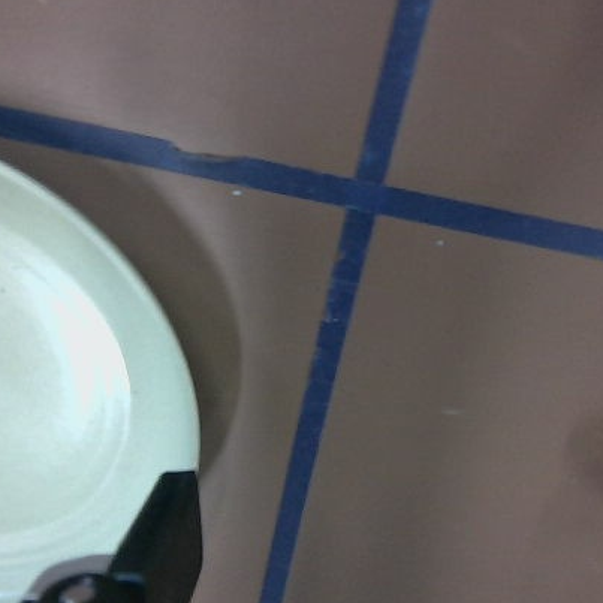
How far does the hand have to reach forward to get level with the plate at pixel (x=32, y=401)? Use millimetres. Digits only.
87
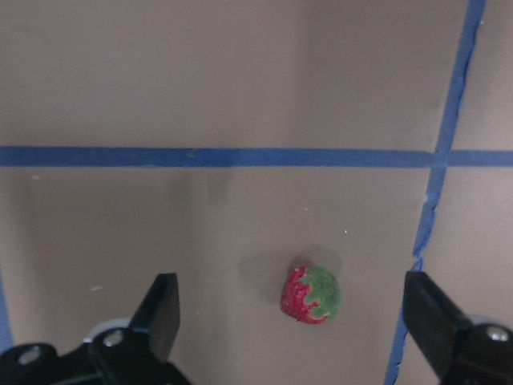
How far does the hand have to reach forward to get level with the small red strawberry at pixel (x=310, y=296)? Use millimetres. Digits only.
31
